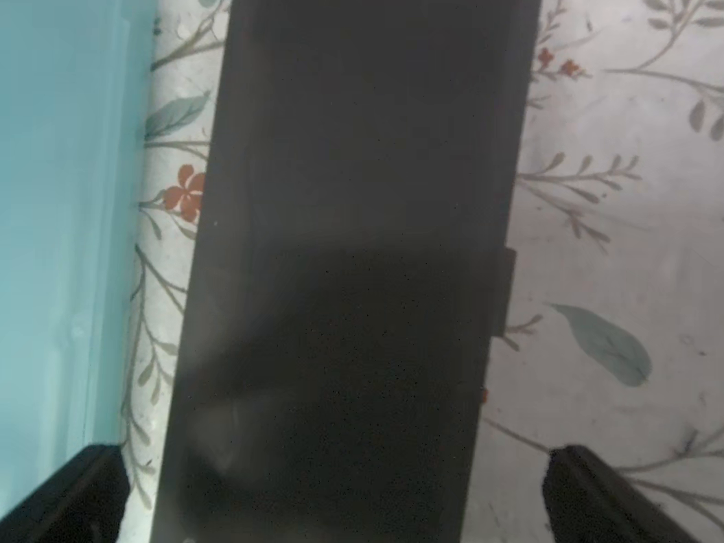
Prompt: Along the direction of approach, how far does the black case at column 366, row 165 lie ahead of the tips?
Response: About 4.4 cm.

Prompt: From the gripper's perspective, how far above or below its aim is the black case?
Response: Up 4.7 cm.

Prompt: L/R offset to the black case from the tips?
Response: Right 0.7 cm.

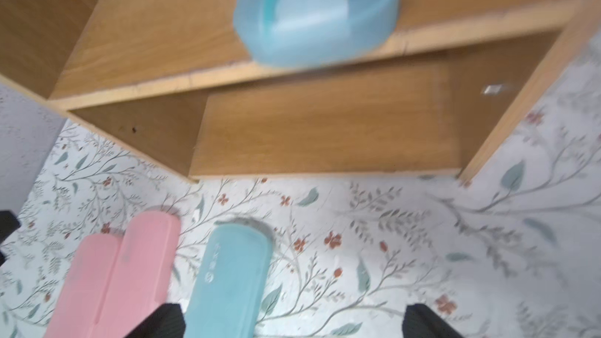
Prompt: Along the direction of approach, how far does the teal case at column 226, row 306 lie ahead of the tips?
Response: About 11.1 cm.

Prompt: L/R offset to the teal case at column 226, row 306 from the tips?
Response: Left 7.0 cm.

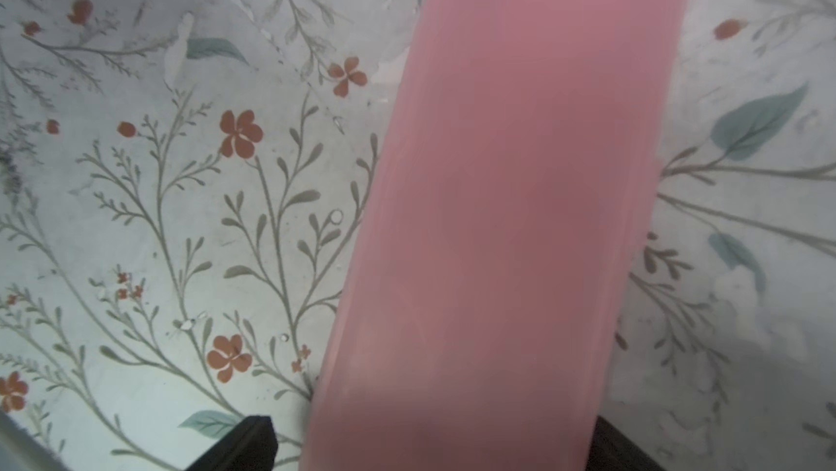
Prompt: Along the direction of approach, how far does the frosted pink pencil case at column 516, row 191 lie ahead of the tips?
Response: About 4.6 cm.

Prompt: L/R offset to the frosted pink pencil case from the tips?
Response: Right 3.1 cm.

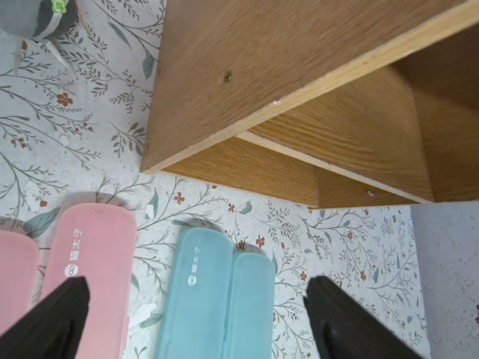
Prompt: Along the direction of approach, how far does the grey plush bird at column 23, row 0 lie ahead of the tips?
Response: About 17.1 cm.

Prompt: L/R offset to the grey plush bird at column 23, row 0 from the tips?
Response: Left 15.0 cm.

